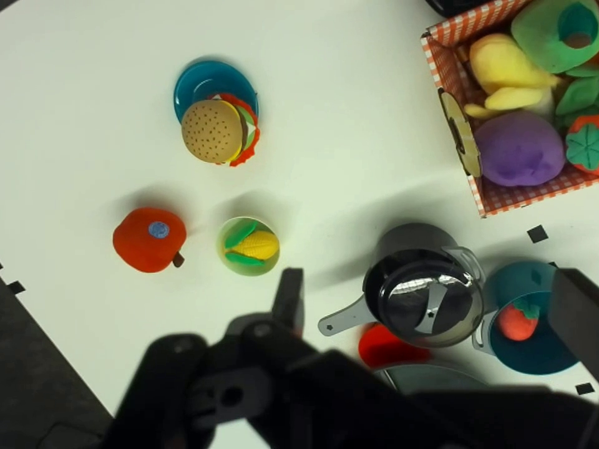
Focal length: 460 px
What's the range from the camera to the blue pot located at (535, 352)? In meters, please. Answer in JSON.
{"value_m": 0.532}
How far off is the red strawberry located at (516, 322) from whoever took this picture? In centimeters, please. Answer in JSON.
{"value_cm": 51.9}
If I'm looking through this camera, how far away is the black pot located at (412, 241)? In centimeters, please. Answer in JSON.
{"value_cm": 48.5}
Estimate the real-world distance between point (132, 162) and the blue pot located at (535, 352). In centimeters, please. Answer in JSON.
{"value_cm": 54.7}
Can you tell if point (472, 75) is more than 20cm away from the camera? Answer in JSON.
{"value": true}
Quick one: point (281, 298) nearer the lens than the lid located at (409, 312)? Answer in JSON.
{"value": true}
